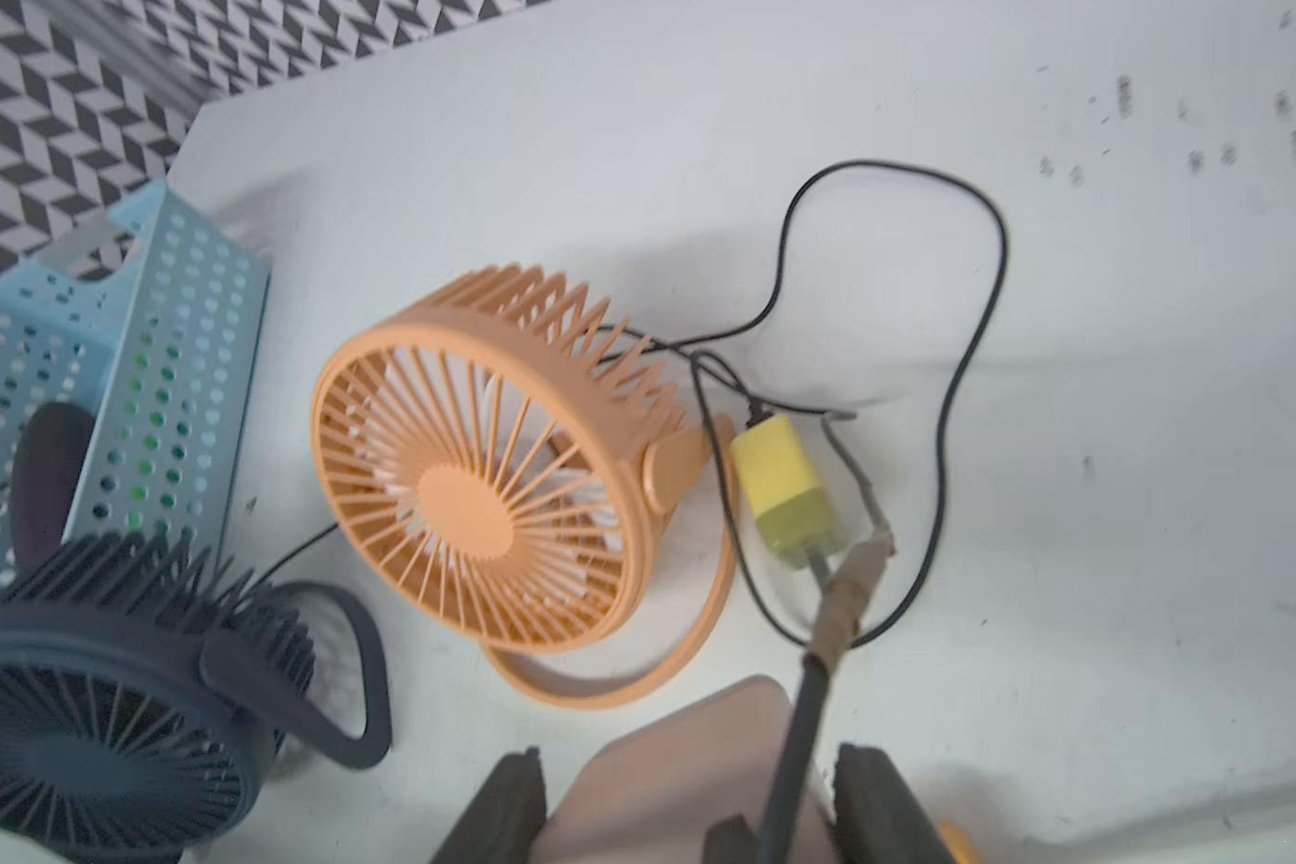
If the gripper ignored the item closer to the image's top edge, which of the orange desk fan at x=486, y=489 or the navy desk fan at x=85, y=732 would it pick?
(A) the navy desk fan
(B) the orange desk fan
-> (A)
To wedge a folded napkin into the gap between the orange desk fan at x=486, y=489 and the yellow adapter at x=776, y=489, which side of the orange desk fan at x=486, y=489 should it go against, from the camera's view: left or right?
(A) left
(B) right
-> (B)
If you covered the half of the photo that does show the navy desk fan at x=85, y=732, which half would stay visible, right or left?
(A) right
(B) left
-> (A)
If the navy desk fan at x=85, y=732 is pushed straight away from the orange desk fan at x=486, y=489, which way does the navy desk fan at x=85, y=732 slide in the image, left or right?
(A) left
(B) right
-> (A)
